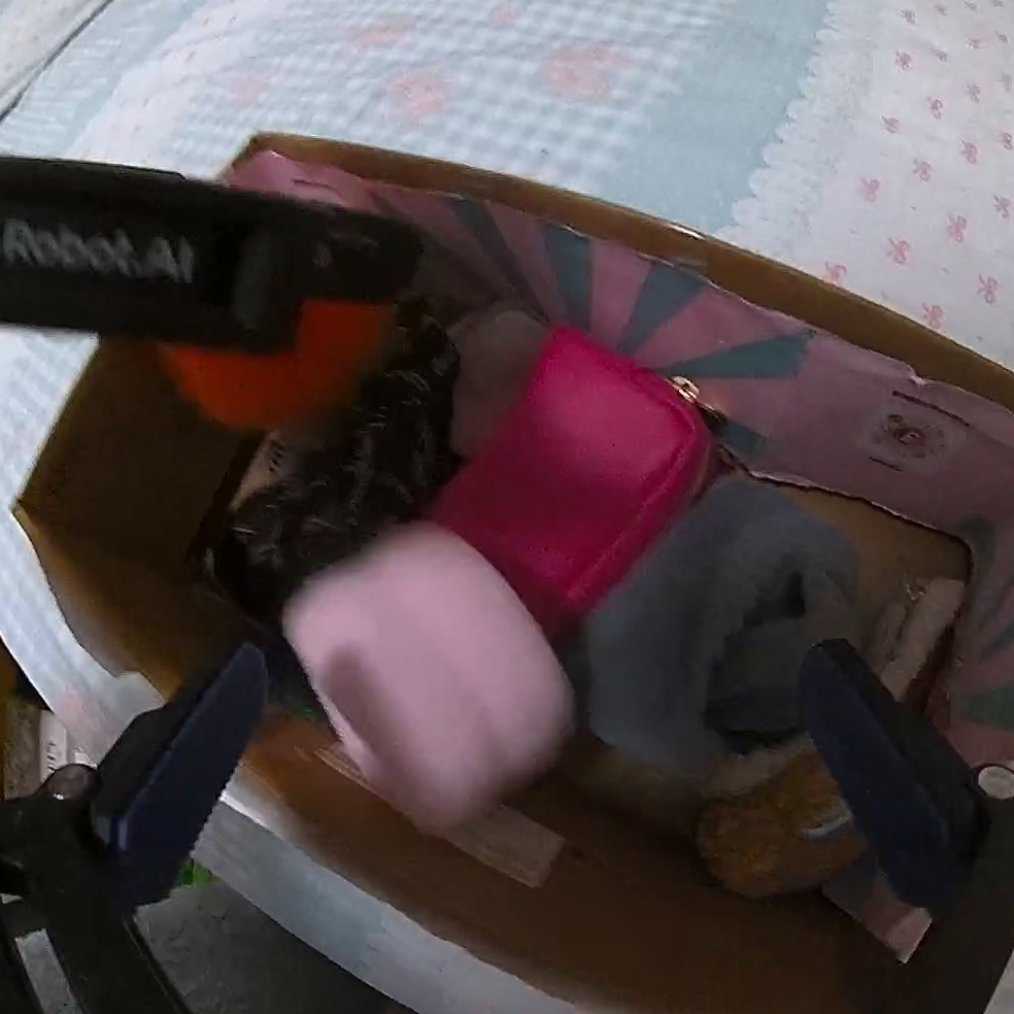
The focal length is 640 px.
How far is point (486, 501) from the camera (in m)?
0.174
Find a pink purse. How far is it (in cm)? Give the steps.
Pixel: (578, 474)
Endpoints: (492, 428), (656, 540)
Size in the image = √((656 - 492)² + (540 - 428)²) = 199 px
Physical size ≈ 5.5 cm
Distance = focal length · physical size / size in the image = 640 · 5.5 / 199 = 17.7 cm
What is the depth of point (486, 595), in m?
0.137
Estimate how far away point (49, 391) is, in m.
0.321
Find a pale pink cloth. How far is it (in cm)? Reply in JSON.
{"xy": [434, 670], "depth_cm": 12.9}
